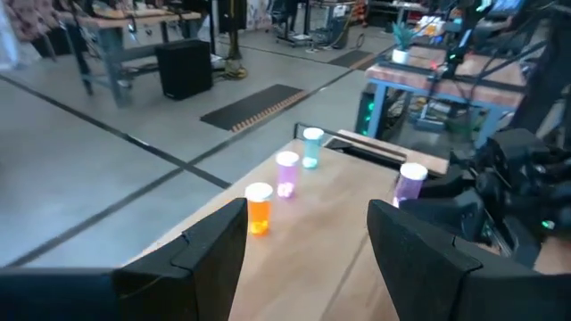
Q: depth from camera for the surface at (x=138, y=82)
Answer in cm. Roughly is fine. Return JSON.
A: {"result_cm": 353}
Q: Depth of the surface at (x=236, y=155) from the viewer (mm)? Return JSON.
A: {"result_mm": 2275}
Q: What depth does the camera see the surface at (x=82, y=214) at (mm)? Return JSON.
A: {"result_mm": 1645}
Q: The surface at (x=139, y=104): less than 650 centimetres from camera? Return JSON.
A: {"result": true}
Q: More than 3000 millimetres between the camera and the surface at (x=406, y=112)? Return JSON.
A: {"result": false}
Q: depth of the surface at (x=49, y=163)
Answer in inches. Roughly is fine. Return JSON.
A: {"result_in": 80}
